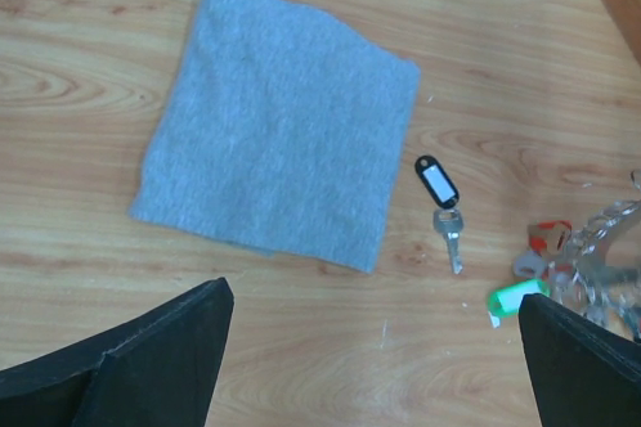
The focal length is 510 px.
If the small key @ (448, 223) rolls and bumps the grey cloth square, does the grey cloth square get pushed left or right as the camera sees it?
Left
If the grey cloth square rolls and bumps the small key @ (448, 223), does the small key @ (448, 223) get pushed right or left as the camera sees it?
Right
